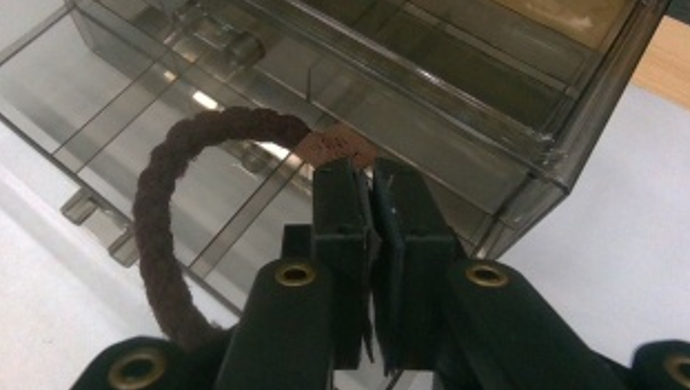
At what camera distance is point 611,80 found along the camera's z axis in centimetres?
13.9

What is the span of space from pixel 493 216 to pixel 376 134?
4.5cm

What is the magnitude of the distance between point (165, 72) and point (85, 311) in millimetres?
131

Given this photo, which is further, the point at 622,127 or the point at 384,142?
the point at 622,127

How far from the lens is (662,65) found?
31.2 cm

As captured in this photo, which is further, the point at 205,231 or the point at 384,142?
the point at 205,231

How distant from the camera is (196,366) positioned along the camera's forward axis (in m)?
0.060

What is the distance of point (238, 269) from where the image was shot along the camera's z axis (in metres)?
0.211

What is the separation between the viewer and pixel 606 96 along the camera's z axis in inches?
5.35

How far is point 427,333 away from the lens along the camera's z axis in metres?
0.080

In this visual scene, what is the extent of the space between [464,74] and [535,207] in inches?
5.88

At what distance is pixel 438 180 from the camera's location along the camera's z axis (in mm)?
158

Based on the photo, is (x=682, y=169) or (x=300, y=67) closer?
(x=300, y=67)

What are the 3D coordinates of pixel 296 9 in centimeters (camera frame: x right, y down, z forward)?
(-1.5, -5.7, 14.5)

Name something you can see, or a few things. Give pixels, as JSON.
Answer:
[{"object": "dark braided hair tie", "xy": [160, 231]}]

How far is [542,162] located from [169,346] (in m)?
0.100

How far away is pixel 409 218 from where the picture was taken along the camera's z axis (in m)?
0.082

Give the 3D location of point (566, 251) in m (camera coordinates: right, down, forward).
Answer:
(0.101, 0.026, 0.228)
